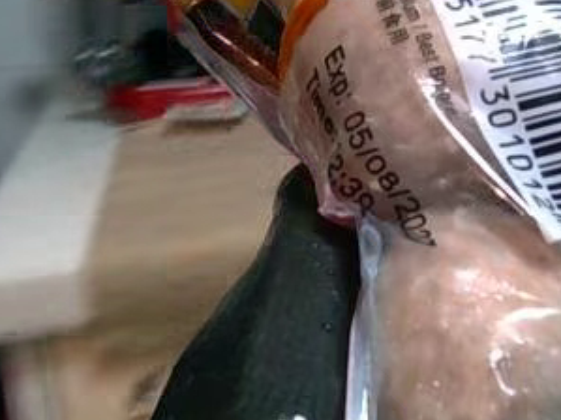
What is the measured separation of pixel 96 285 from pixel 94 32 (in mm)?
558

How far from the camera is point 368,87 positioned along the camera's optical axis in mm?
66

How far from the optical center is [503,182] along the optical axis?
0.061 metres

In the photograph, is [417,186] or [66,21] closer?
[417,186]

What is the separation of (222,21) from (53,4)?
885mm

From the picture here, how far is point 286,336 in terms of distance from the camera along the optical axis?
0.062m

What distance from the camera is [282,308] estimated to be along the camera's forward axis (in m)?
0.063

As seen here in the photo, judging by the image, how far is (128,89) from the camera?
0.807 meters

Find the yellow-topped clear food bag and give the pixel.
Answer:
(426,105)

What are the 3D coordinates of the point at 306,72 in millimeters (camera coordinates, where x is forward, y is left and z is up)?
(72, -2, 13)

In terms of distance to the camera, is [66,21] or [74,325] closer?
[74,325]

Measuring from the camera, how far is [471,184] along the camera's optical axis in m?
0.062

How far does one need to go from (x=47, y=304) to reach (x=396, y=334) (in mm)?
414

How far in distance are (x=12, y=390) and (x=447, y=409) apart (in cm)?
44.7

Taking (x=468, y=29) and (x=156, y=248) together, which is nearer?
(x=468, y=29)

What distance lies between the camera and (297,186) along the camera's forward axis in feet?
0.251

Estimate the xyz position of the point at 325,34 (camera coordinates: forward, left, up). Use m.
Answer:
(0.070, -0.004, 0.016)

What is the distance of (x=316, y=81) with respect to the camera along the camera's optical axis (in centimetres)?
7.1
